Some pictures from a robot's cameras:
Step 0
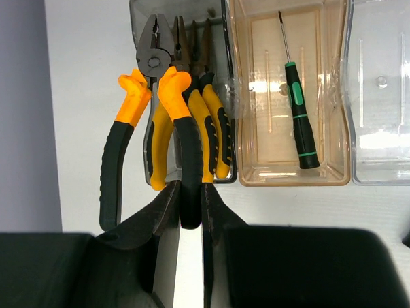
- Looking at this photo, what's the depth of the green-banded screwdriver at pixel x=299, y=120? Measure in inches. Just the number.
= 9.4
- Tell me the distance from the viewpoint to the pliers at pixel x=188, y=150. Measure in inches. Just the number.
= 5.3
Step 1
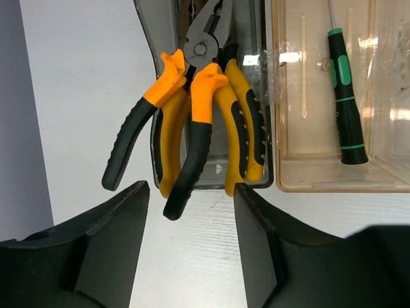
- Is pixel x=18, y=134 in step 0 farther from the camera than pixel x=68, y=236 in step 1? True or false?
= true
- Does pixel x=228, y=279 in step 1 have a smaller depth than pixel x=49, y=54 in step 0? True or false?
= true
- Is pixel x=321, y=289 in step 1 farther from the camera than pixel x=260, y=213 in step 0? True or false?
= false
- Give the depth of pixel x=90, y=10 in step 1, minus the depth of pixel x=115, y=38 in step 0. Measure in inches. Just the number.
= -2.2
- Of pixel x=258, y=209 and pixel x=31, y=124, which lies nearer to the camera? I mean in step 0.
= pixel x=258, y=209
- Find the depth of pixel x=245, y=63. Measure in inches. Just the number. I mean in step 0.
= 9.9
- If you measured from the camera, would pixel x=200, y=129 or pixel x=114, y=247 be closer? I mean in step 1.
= pixel x=114, y=247
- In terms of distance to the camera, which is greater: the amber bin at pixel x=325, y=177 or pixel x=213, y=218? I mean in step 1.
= pixel x=213, y=218
